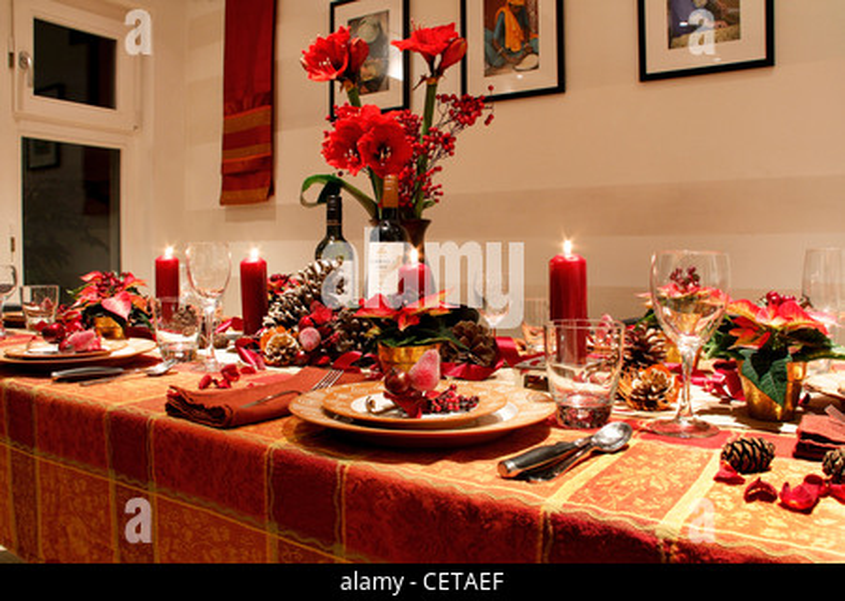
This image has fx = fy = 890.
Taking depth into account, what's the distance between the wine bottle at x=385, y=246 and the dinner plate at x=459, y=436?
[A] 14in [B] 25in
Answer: B
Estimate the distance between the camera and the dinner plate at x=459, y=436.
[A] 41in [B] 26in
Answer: A
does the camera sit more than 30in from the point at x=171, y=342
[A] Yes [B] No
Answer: A
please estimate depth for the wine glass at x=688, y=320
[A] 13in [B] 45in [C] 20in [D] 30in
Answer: B
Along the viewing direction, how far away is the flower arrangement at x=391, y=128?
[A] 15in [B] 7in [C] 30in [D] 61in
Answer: D
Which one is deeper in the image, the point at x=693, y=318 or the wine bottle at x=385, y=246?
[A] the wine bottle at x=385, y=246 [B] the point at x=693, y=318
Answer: A
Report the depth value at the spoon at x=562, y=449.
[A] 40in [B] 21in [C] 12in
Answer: A
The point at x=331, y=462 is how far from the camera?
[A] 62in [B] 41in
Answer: B
